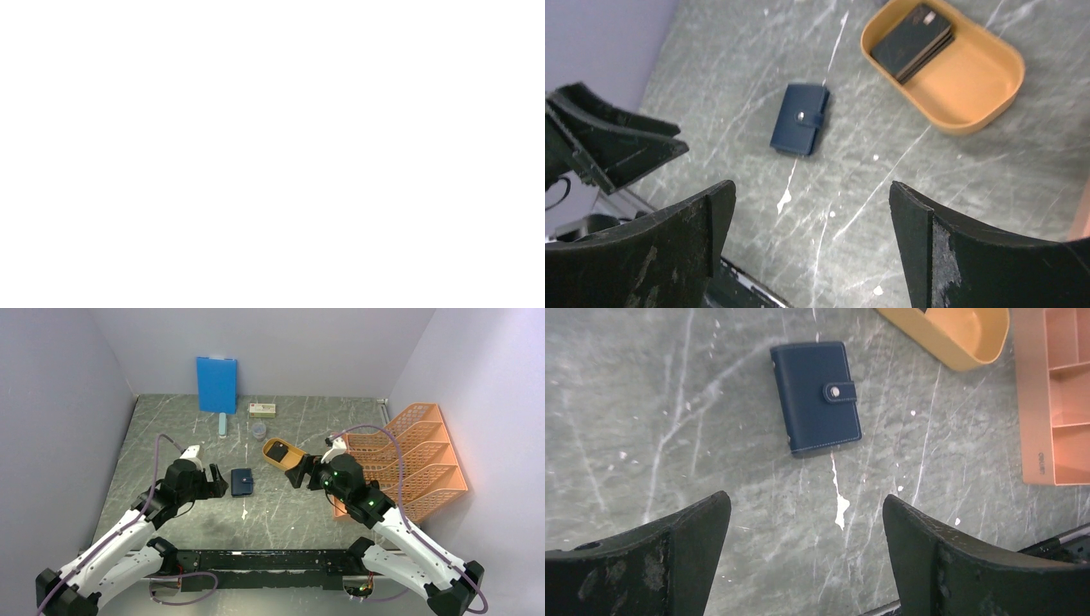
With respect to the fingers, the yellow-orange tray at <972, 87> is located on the right.
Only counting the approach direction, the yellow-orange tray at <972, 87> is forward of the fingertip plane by 0.182 meters.
